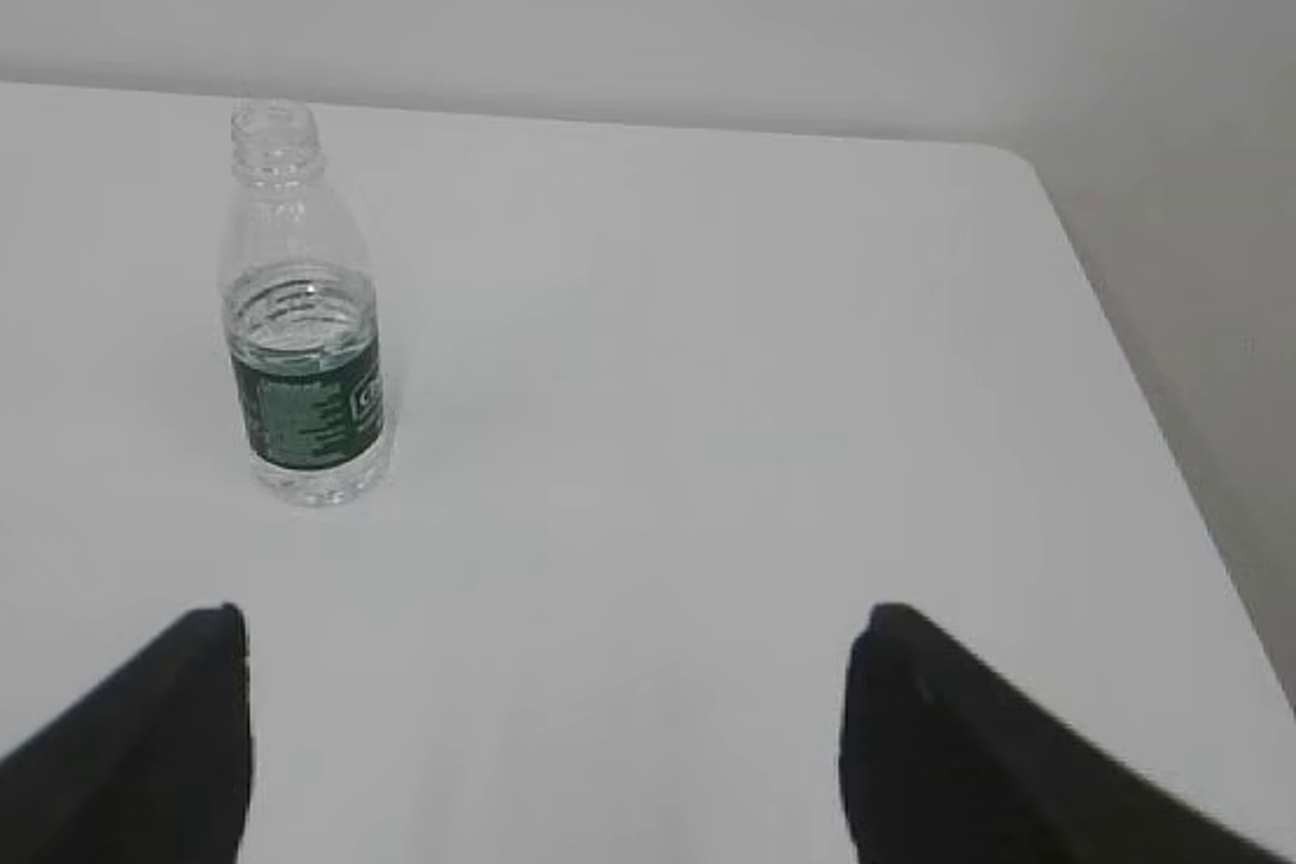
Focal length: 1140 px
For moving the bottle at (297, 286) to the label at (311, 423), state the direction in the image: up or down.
down
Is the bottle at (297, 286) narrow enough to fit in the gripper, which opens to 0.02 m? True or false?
False.
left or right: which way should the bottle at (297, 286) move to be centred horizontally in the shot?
right
